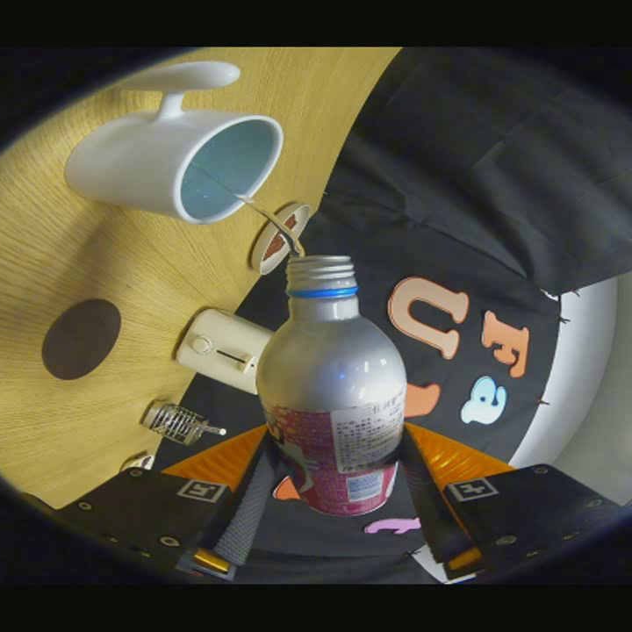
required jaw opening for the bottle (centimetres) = 5.5
